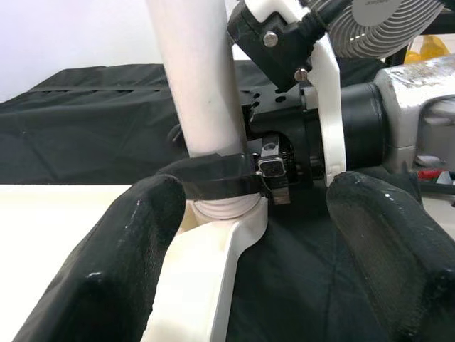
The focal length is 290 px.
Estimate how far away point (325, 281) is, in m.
0.17
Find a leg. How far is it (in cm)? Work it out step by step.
Position in the image: (200, 78)
Edges: (168, 80), (233, 70)
Apparent size = √((233 − 168)² + (80 − 70)²) = 66 px
Actual size ≈ 3.6 cm
Depth = focal length × actual size ÷ apparent size = 290 × 3.6 ÷ 66 = 15.8 cm
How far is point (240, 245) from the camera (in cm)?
18.5
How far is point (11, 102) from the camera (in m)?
0.44
